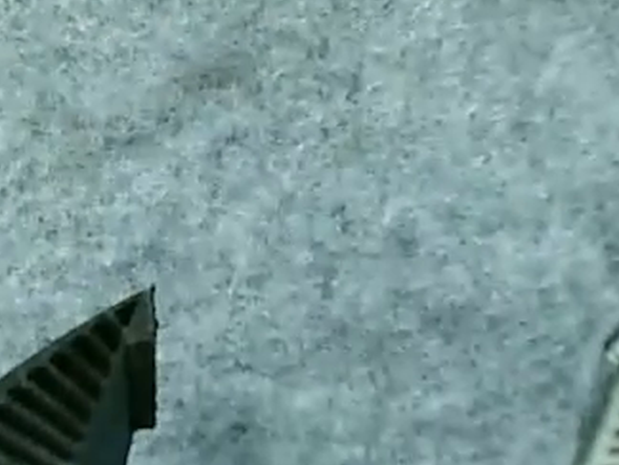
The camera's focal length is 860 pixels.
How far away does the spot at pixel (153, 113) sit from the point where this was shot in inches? It's 5.2 inches away.
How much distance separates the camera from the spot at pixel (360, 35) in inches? I'd estimate 5.0 inches.
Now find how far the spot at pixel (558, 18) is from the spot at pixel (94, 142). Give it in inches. Roughly 2.8 inches.
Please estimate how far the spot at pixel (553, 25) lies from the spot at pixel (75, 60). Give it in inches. ~2.8 inches
